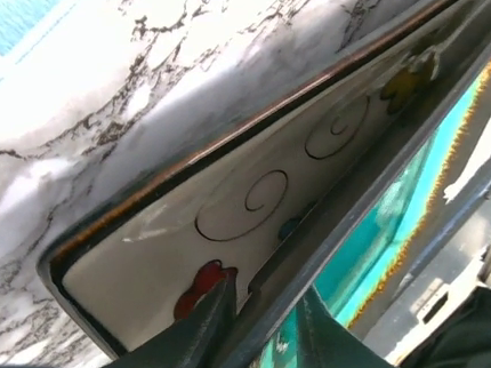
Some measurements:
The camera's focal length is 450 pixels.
### Along the approach vector, what's the offset from the TCP to the square cream floral plate located at (258,181) (cm)? Use a full sentence.
Projected onto the approach axis, the distance from the fingertips to the square cream floral plate located at (258,181) comes to 2.6 cm.

### Check whether the end effector's approach axis comes within 1 cm of the square cream floral plate located at (258,181). Return a boolean.
False

